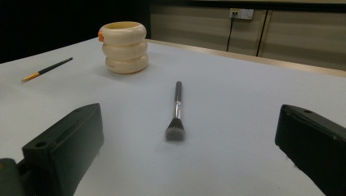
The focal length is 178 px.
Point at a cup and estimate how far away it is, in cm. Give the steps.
Location: (123, 47)
Edges: (102, 50), (146, 45)
Size in pixels = sqrt((146 - 102)^2 + (50 - 45)^2) = 44 px
Real size: about 9.8 cm
Depth = focal length * real size / size in pixels = 178 * 9.8 / 44 = 39.6 cm
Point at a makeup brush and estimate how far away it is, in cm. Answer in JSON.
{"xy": [177, 110], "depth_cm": 27.4}
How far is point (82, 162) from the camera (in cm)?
7.1
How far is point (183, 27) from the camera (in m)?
1.65
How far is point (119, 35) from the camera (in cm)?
35.4
